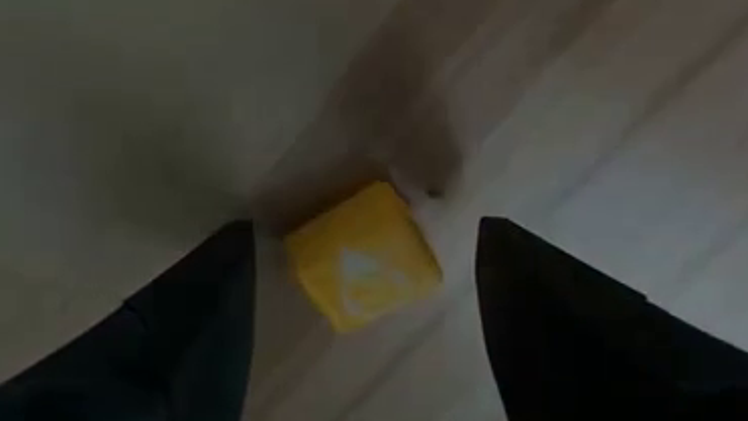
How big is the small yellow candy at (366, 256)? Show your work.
True span ≈ 2.2 cm
Edges: (301, 291), (419, 229)
Span in pixels = √((419 − 301)² + (291 − 229)²) = 133 px
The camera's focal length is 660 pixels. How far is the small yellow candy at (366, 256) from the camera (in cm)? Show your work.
Distance from the camera = focal length × true span ÷ span in pixels = 660 × 2.2 ÷ 133 = 10.9 cm
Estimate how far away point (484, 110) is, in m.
0.105
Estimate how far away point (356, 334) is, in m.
0.127
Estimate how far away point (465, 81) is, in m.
0.102
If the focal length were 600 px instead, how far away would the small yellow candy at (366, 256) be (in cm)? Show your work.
Distance from the camera = focal length × true span ÷ span in pixels = 600 × 2.2 ÷ 133 = 9.9 cm
